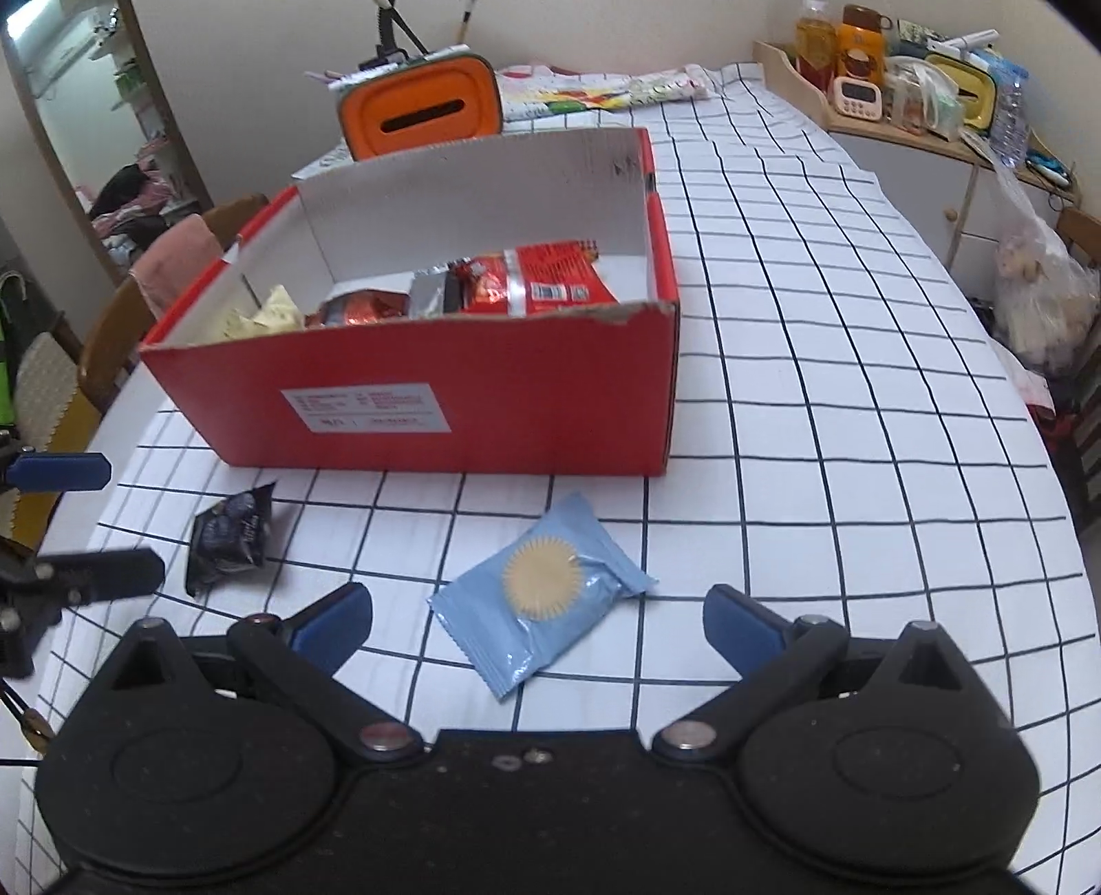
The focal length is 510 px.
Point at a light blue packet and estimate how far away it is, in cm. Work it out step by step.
Pixel: (544, 589)
Edges: (463, 651), (611, 539)
Size in the image = √((611 − 463)² + (651 − 539)²) = 186 px
Real size ≈ 8.2 cm
Depth = focal length × real size ÷ size in the image = 510 × 8.2 ÷ 186 = 22.5 cm
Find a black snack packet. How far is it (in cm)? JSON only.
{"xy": [231, 534], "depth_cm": 23.3}
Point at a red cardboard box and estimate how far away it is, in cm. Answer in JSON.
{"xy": [496, 386], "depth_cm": 20.6}
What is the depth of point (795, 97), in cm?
56.1
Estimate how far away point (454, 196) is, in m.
0.35
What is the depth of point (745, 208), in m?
0.41
